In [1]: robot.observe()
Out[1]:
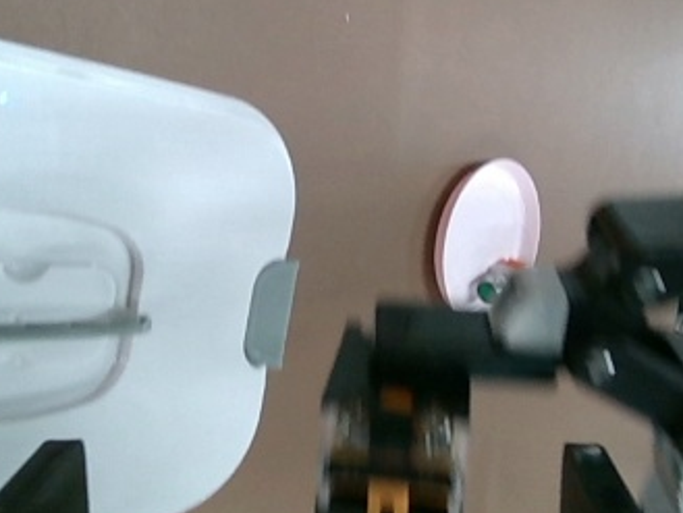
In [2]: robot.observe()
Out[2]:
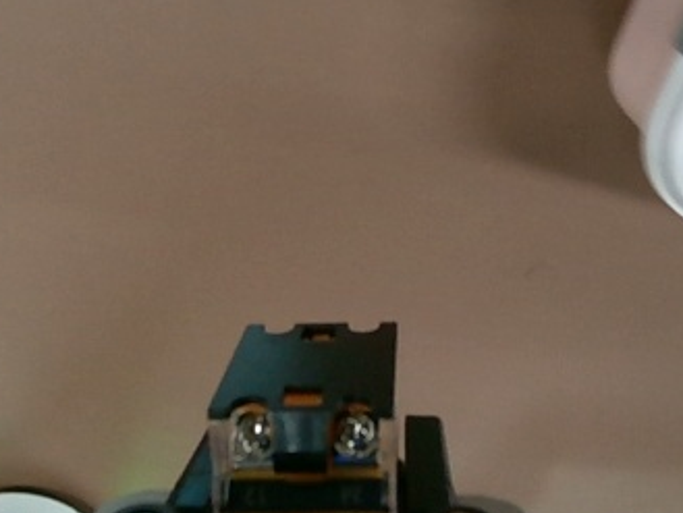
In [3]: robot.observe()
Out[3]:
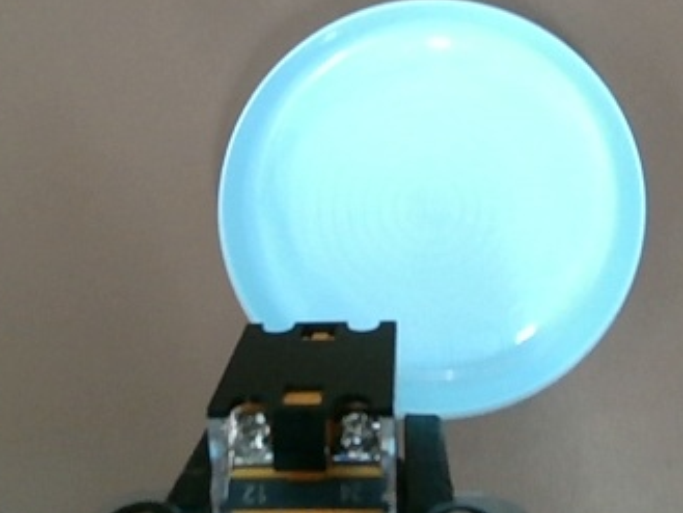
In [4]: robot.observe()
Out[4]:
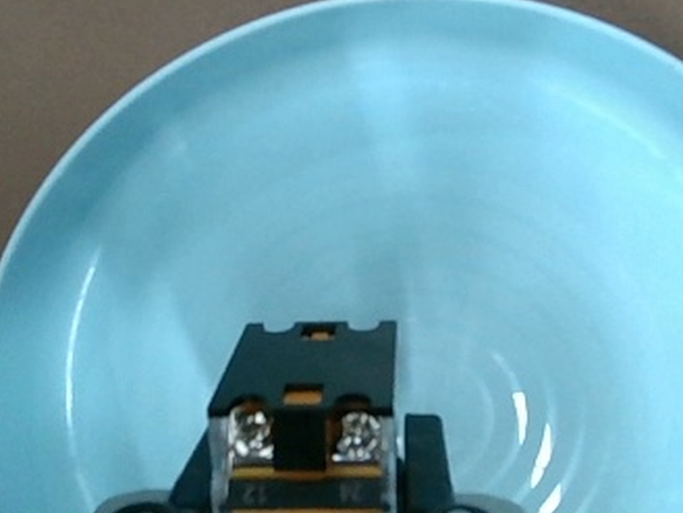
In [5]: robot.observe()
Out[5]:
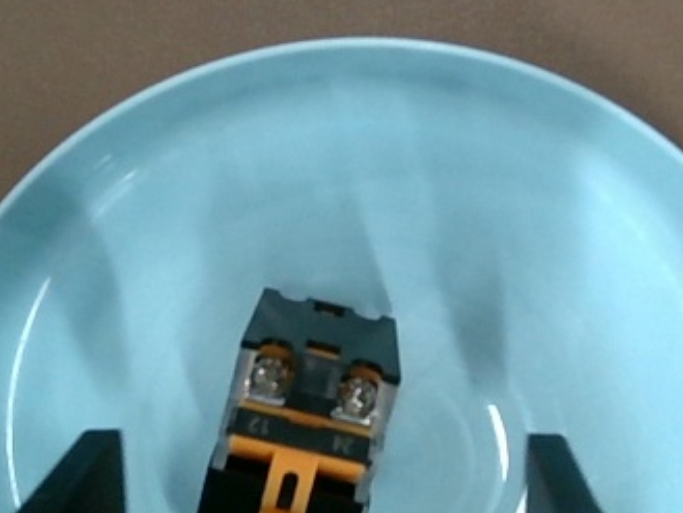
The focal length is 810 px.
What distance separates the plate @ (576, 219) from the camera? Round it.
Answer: 6 inches
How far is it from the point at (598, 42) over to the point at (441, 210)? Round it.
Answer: 2 inches
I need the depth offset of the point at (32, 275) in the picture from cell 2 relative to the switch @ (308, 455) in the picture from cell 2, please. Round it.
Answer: 19 inches
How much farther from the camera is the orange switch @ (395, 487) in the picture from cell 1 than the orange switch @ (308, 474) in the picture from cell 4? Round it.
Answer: 4 inches
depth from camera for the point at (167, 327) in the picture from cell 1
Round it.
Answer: 17 inches
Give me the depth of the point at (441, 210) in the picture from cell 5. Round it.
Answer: 7 inches
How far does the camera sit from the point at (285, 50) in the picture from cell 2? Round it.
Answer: 21 inches
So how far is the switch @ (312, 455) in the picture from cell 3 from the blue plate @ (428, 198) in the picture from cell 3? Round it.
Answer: 10 inches
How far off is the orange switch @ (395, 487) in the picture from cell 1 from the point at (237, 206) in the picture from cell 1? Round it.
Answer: 10 inches
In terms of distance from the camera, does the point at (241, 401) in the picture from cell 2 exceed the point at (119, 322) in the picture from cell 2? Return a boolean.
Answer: false
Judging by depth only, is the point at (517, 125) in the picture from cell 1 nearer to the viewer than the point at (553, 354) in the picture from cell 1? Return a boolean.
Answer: false
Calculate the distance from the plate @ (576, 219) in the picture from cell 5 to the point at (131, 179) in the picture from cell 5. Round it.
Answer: 4 inches
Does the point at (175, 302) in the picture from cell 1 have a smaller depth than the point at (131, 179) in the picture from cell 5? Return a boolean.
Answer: false
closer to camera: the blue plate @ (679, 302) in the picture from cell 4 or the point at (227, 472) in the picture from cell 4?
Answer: the point at (227, 472) in the picture from cell 4
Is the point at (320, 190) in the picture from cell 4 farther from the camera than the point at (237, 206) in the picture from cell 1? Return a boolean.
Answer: false
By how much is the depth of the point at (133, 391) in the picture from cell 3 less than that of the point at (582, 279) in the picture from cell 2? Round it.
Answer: 9 inches
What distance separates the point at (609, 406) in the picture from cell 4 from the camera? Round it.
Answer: 7 inches
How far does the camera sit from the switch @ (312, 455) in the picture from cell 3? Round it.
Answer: 5 inches
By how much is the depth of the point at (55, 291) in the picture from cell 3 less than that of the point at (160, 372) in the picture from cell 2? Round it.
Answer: 10 inches
